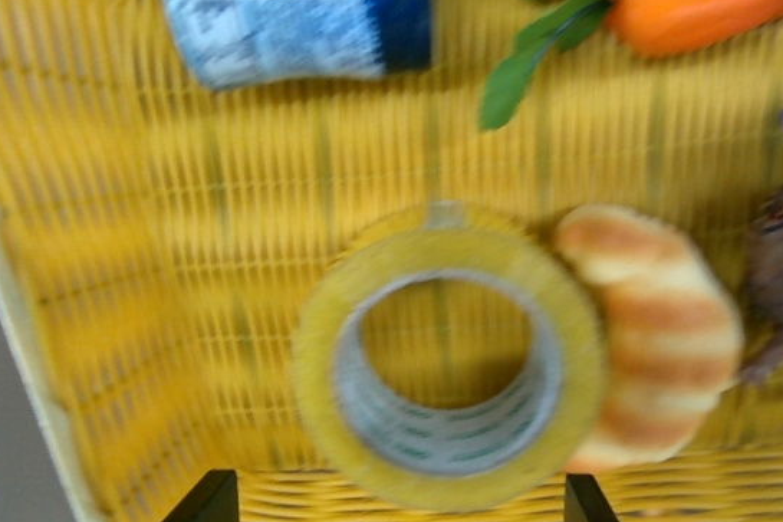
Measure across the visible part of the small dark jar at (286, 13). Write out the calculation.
Actual size ≈ 8.1 cm
Edge pixels: (165, 13), (431, 13)
Apparent size = 431 - 165 = 266 px
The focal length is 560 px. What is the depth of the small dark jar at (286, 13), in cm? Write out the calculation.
Depth = focal length · actual size / apparent size = 560 · 8.1 / 266 = 17.1 cm
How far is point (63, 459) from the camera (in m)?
0.21
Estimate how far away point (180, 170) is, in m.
0.23
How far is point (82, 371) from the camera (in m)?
0.21
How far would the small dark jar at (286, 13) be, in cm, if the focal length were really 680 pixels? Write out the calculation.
Depth = focal length · actual size / apparent size = 680 · 8.1 / 266 = 20.7 cm
